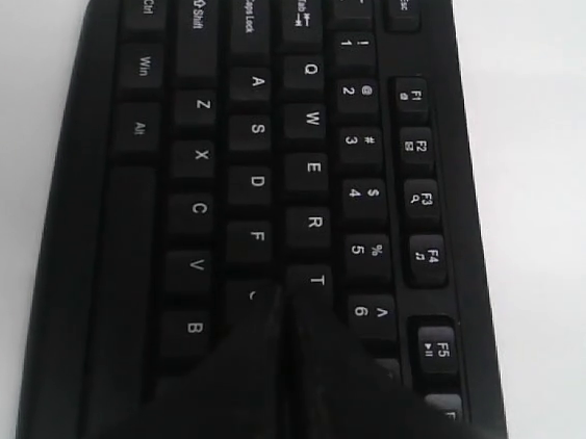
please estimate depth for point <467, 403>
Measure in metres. 0.156 metres
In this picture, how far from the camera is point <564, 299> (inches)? 7.3 inches
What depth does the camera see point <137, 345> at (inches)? 6.1 inches
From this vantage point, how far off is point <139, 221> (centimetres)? 16.5 centimetres
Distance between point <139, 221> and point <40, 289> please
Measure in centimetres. 3.9 centimetres
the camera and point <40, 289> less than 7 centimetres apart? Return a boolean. False
